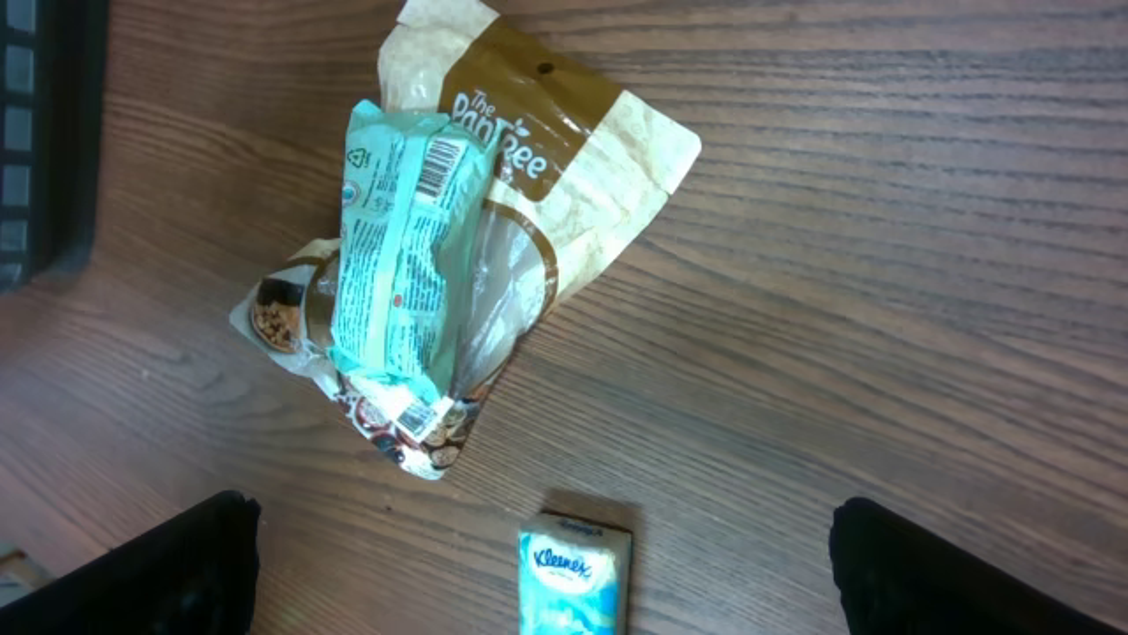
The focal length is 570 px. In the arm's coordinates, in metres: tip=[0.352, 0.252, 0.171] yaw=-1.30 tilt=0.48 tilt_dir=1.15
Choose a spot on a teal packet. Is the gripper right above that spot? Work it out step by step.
Teal packet: pixel (416, 159)
Going straight down, the gripper lands at: (706, 345)
Gap right in the image ≈ -0.116 m
Gap up in the image ≈ 0.080 m
Image right, in the arm's axes = (cos(yaw), sin(yaw)) = (cos(-1.30), sin(-1.30)) = (0.267, -0.964)
Image up, in the arm's axes = (-sin(yaw), cos(yaw)) = (0.964, 0.267)
Move = gap right · image right + gap up · image up = -0.116 · (0.267, -0.964) + 0.080 · (0.964, 0.267) = (0.046, 0.133) m
Goal = tip + move = (0.352, 0.252) + (0.046, 0.133) = (0.398, 0.385) m
Length of the move = √(0.046² + 0.133²) = 0.141 m
Lined up (within 0.02 m)? 0.141 ≥ 0.02, so no
